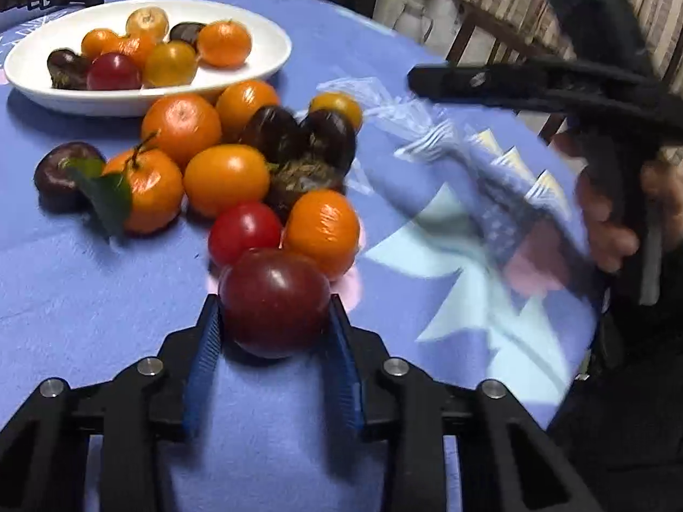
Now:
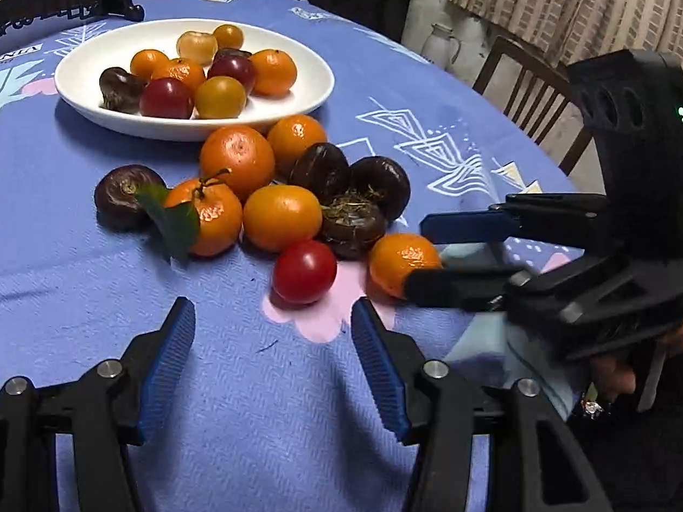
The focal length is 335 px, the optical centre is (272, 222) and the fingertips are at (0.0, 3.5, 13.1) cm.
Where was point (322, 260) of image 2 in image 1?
[263, 222]
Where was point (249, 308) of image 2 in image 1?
[192, 285]
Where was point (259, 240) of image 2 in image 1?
[200, 208]
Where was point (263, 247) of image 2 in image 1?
[205, 215]
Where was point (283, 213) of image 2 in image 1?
[220, 174]
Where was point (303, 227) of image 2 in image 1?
[244, 188]
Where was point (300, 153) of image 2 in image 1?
[248, 118]
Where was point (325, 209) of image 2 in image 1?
[274, 172]
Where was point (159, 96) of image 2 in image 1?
[104, 71]
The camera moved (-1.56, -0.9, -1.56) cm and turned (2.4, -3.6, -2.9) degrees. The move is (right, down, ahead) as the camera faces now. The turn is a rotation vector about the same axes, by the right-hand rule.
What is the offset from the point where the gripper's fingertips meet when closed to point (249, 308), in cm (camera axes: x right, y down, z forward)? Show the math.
Same point in image 1: (192, 285)
Lens distortion: small
Corrected for the turn = (192, 285) rotated by (-2.4, 3.6, 2.9) degrees = (210, 295)
Shift in x = 210 - 249 = -39 px
Pixels from centre = 210 - 272 = -62 px
Depth = (focal length * move right - pixels from centre * move ahead) / shift = (335 * (-1.56) - (-62) * (-1.56)) / (-39) = (-522.6 - 96.72) / (-39) = -619.32 / (-39) = 15.9 cm
Right of the camera = (x - centre x) * depth / focal length = (249 - 272) * 15.9 / 335 = -1.1 cm
Down from the camera = (y - centre y) * depth / focal length = (308 - 222) * 15.9 / 335 = 4.1 cm
From the fingertips = (right, down, depth) - fingertips = (-1.1, 4.1, 15.9) - (0.0, 3.5, 13.1) = (-1.1, 0.6, 2.8) cm
Is that point where the fingertips would close? no
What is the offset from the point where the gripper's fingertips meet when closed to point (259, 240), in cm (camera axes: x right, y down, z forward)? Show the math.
Same point in image 1: (200, 208)
Lens distortion: small
Corrected for the turn = (200, 208) rotated by (-2.4, 3.6, 2.9) degrees = (222, 219)
Shift in x = 222 - 259 = -37 px
Pixels from centre = 222 - 272 = -50 px
Depth = (focal length * move right - pixels from centre * move ahead) / shift = (335 * (-1.56) - (-50) * (-1.56)) / (-37) = (-522.6 - 78) / (-37) = -600.6 / (-37) = 16.2 cm
Right of the camera = (x - centre x) * depth / focal length = (259 - 272) * 16.2 / 335 = -0.6 cm
Down from the camera = (y - centre y) * depth / focal length = (240 - 222) * 16.2 / 335 = 0.9 cm
From the fingertips = (right, down, depth) - fingertips = (-0.6, 0.9, 16.2) - (0.0, 3.5, 13.1) = (-0.6, -2.6, 3.1) cm
Is that point where the fingertips would close? no
